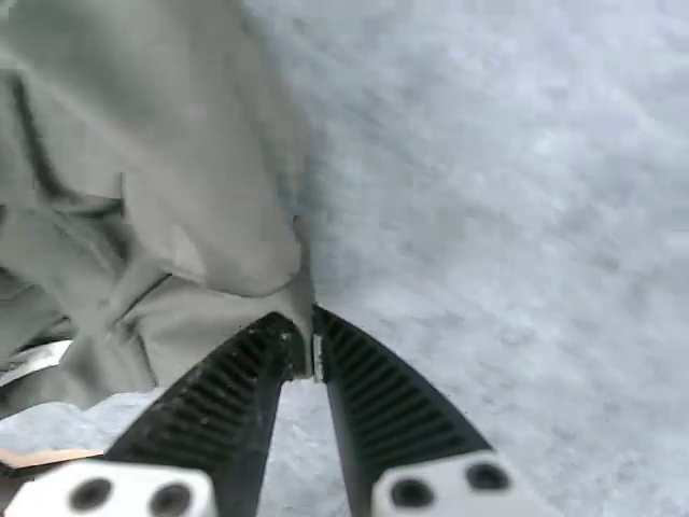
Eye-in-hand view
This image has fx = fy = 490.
The direct distance between the spot at pixel (588, 136) and the shirt at pixel (141, 194) works out to 14.8 cm.
The direct distance between the spot at pixel (519, 257) and the spot at pixel (556, 273) works out to 1.5 cm.
The direct distance between the spot at pixel (460, 340) and the spot at pixel (304, 419) works out to 8.4 cm.
The direct distance between the spot at pixel (666, 287) and the spot at pixel (110, 291) works out to 20.6 cm.
The spot at pixel (110, 291) has a depth from the camera of 18.1 cm.
The shirt at pixel (141, 194) appears at a camera distance of 16.6 cm.
Between the spot at pixel (588, 136) and the spot at pixel (556, 273), the one more in the foreground is the spot at pixel (588, 136).
